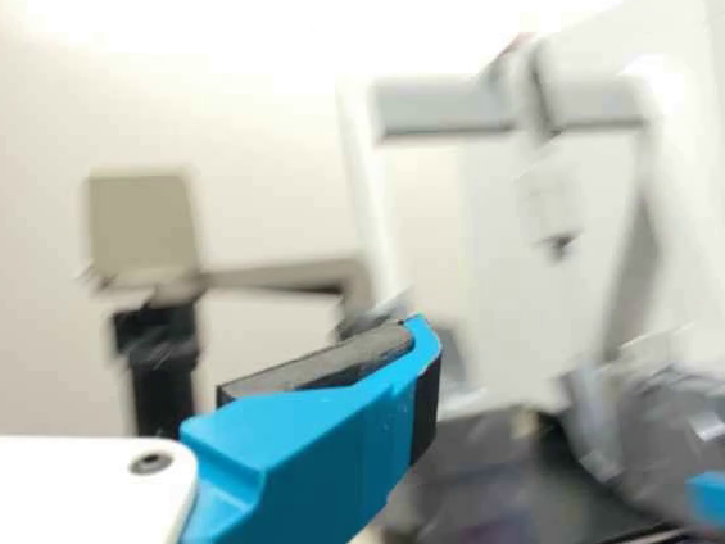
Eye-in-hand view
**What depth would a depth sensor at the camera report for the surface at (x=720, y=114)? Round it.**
48 centimetres

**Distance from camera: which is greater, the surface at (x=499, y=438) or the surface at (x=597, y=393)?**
The surface at (x=597, y=393)

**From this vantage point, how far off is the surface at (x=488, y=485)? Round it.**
40 centimetres

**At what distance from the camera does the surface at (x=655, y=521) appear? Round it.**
46 centimetres

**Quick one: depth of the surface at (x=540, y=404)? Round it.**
68 centimetres

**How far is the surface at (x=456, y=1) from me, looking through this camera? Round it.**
109 centimetres

